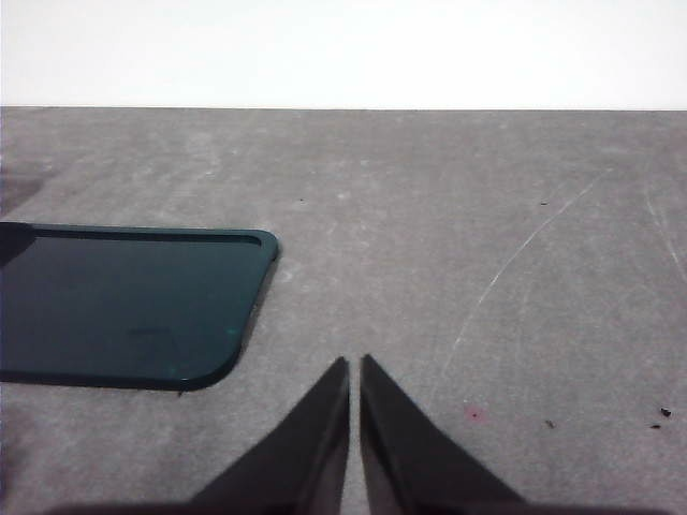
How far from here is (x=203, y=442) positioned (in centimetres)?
23.9

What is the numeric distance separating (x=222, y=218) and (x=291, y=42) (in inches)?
13.41

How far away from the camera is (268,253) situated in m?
0.37

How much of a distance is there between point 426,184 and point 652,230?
0.649ft

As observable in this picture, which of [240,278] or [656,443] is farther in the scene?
[240,278]

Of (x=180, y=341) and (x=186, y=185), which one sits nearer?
(x=180, y=341)

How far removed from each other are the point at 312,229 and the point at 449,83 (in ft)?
1.22

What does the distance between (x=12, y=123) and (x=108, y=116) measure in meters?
0.12

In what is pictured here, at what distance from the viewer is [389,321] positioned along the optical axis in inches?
12.26

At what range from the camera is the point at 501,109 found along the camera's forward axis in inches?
26.74

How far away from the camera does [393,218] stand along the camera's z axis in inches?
16.79

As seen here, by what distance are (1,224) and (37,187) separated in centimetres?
8.8

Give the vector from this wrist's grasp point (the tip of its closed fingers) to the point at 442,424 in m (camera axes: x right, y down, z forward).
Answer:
(0.045, 0.055, 0.121)

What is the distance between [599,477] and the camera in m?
0.22

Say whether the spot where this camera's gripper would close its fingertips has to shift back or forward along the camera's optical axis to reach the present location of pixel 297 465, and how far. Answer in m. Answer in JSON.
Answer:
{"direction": "back", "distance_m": 0.048}

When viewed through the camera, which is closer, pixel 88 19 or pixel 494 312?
pixel 494 312

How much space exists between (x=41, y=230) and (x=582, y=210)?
18.34 inches

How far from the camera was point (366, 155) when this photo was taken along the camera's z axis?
549 millimetres

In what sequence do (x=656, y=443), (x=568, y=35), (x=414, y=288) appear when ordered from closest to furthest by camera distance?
(x=656, y=443) → (x=414, y=288) → (x=568, y=35)

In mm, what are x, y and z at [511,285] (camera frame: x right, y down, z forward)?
(112, 21, 341)

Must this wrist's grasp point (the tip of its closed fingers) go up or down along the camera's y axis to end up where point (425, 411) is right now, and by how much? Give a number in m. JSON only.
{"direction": "down", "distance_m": 0.051}

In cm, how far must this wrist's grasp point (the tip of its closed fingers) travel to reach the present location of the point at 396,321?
19.0

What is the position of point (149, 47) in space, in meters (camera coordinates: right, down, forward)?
(-0.280, -0.289, 0.674)

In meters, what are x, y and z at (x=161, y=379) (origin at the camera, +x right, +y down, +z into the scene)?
(-0.104, 0.068, 0.266)

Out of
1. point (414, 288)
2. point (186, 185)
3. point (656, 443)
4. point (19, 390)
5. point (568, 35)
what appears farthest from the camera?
point (568, 35)

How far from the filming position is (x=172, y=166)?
529mm

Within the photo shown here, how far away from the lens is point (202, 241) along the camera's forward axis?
15.43 inches
